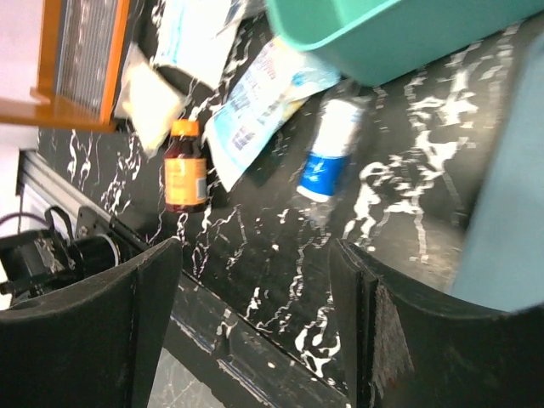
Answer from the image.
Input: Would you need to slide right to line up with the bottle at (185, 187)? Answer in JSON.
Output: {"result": false}
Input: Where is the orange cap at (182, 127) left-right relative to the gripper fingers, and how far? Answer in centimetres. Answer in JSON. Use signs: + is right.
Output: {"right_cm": -8.3}
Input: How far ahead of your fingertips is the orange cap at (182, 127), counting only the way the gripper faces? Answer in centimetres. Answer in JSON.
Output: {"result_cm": 20.8}
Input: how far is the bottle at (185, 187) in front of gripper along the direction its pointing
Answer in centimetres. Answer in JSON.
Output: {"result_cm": 15.9}
